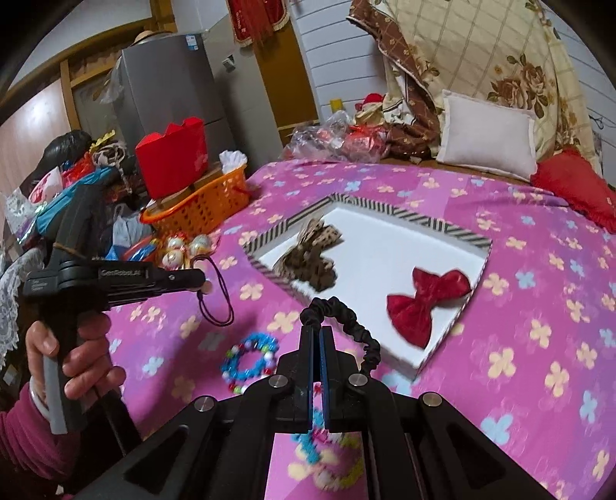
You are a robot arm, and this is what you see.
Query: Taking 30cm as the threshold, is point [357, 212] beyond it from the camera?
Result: Yes
